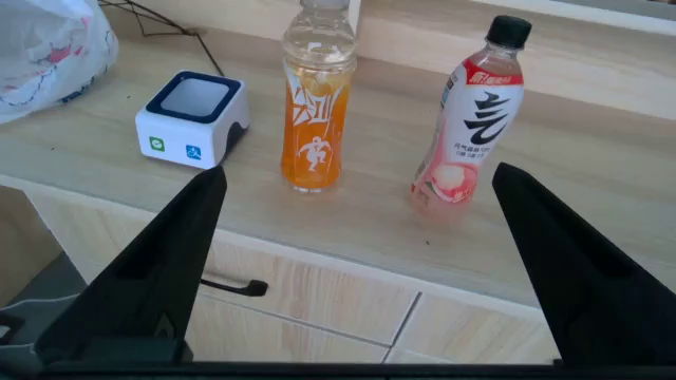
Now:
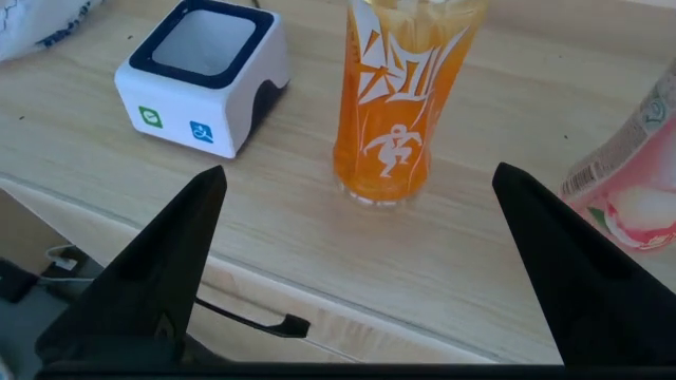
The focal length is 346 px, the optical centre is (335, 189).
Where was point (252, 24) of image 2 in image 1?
[227, 87]
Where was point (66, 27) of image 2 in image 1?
[79, 90]
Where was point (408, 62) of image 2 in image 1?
[316, 102]
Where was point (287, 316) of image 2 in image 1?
[251, 282]
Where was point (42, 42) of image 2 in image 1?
[62, 99]
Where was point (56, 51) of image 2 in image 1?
[72, 105]
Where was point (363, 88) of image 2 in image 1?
[295, 116]
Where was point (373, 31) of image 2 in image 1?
[298, 87]
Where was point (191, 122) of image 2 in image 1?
[187, 146]
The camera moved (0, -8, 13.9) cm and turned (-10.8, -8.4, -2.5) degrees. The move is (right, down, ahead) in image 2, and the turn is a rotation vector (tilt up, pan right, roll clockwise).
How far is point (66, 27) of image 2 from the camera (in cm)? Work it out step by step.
In image 1: (79, 90)
Lens distortion: small
Corrected for the turn = (79, 90) rotated by (10.8, 8.4, 2.5) degrees = (141, 18)
Disparity in x = 141 − 66 = 75 px
Pixels from centre = 141 − 335 = -194 px
Depth = (focal length × move right − pixels from centre × move ahead) ÷ disparity = (346 × 0 − (-194) × 13.9) ÷ 75 = (0 − (-2696.6)) ÷ 75 = 2696.6 ÷ 75 = 36.0 cm
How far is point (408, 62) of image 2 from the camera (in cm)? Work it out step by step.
In image 1: (316, 102)
Lens distortion: small
Corrected for the turn = (316, 102) rotated by (10.8, 8.4, 2.5) degrees = (373, 28)
Disparity in x = 373 − 408 = -35 px
Pixels from centre = 373 − 335 = 38 px
Depth = (focal length × move right − pixels from centre × move ahead) ÷ disparity = (346 × 0 − 38 × 13.9) ÷ (-35) = (0 − 528.2) ÷ (-35) = -528.2 ÷ (-35) = 15.1 cm
